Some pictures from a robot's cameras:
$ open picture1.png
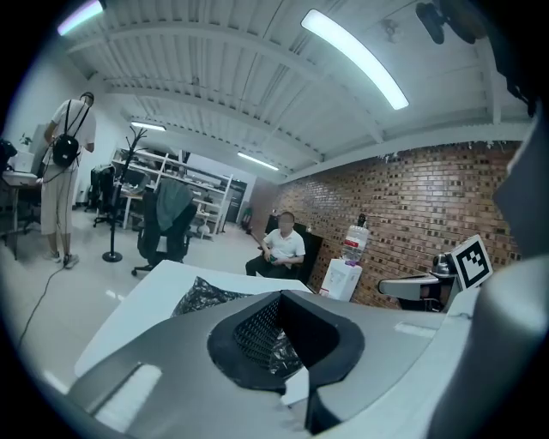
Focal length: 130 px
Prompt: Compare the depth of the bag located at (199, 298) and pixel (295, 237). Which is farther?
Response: pixel (295, 237)

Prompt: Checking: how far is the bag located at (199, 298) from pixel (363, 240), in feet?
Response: 5.1

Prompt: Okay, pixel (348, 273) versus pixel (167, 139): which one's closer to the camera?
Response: pixel (348, 273)

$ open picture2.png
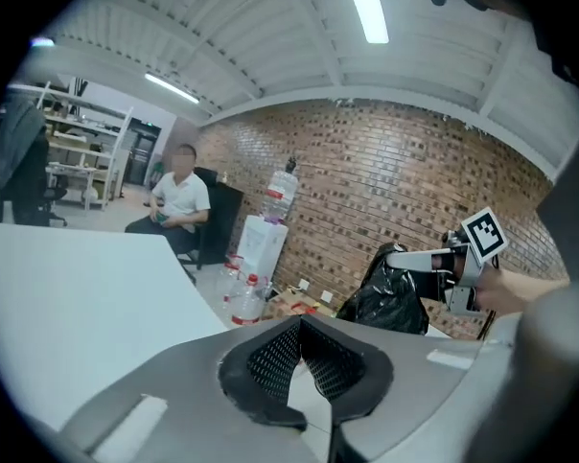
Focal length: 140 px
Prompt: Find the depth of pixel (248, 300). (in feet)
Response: 2.7

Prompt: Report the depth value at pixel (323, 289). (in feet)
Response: 4.0

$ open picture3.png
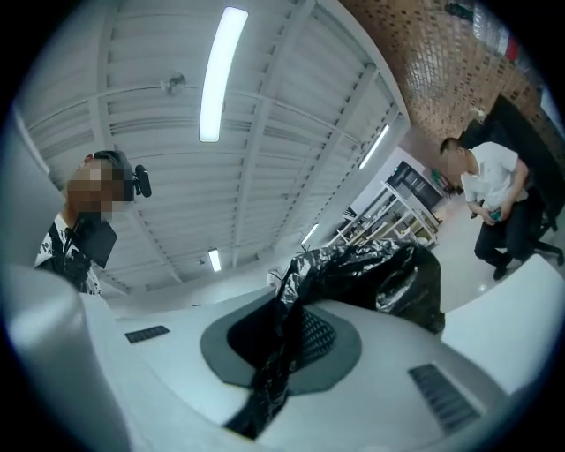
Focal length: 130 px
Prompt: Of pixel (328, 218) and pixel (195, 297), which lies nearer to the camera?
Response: pixel (195, 297)

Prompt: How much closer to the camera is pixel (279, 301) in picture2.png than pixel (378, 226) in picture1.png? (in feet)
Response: 1.0

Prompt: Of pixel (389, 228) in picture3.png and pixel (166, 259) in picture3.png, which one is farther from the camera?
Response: pixel (389, 228) in picture3.png

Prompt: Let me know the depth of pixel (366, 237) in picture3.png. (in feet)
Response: 11.0

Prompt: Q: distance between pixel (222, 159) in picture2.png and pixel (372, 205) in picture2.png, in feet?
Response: 7.7

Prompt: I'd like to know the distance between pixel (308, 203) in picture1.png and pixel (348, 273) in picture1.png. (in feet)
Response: 6.1

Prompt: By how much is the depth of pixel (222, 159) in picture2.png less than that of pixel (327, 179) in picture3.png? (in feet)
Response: 3.3

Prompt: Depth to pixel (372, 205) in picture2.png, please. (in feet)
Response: 3.5

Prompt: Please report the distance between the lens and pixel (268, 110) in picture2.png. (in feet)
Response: 5.8

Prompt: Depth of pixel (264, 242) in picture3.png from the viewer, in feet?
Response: 14.0

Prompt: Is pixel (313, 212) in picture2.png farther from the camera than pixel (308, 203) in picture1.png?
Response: No.

